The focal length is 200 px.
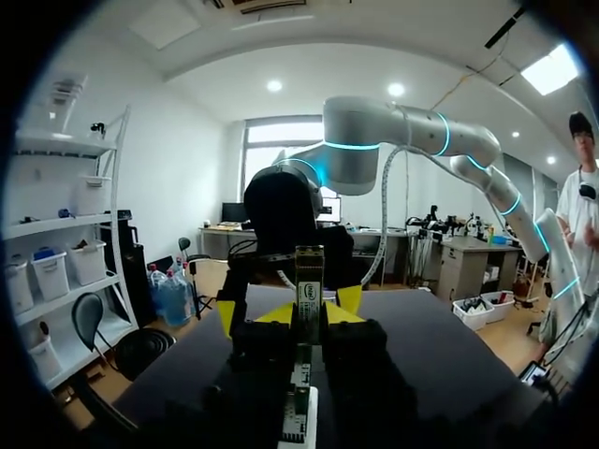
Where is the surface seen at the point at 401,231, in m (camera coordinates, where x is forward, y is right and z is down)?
(2.479, 1.273, 0.037)

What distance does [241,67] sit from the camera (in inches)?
60.93

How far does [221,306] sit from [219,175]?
10.881 ft

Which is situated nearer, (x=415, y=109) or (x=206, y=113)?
(x=415, y=109)

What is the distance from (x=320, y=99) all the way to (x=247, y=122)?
1441 millimetres

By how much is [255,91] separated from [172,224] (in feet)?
6.697

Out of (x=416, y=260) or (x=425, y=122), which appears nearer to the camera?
(x=425, y=122)

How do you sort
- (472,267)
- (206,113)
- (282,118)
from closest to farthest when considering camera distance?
(472,267)
(206,113)
(282,118)

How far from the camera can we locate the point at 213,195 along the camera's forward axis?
288.2 cm

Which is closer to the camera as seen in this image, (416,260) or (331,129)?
(331,129)

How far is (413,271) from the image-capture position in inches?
96.65

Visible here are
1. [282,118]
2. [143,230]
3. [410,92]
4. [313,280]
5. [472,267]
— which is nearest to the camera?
[313,280]

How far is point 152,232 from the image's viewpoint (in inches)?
66.90

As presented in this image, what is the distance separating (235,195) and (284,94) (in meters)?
1.842

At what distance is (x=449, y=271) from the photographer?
158.0 centimetres

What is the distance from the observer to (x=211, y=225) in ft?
8.729

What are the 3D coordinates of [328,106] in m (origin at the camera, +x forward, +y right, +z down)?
(0.258, 0.030, -0.187)

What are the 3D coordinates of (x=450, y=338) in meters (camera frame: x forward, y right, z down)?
(0.317, 0.332, 0.256)

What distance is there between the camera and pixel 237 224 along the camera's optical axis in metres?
2.815

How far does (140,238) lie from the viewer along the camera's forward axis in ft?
5.030

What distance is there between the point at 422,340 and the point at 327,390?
0.248 m

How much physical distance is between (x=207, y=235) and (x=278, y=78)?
2.383m

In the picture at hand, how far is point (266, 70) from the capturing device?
1658mm
